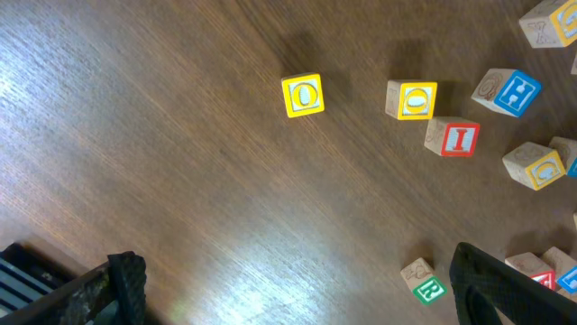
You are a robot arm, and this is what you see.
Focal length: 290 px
(1) distance camera the wooden cube at [534, 165]
Answer in millimeters.
Solution: Its depth is about 265 mm.
(2) What's the left-right separation from the fingertips to the wooden cube at [534, 165], in millimeters?
Solution: Probably 225 mm right.
(3) For the yellow cube at [301, 86], what's the left/right correction for the gripper, in millimeters?
Solution: Something like 11 mm right.
(4) In the gripper's frame of reference, is the yellow cube at [301, 86] up or down from the jaws' axis, and how much, in millimeters?
Solution: 25 mm up relative to the gripper axis.
(5) Distance of the yellow cube at [301, 86] from the lens, in millimeters?
Solution: 231 mm.
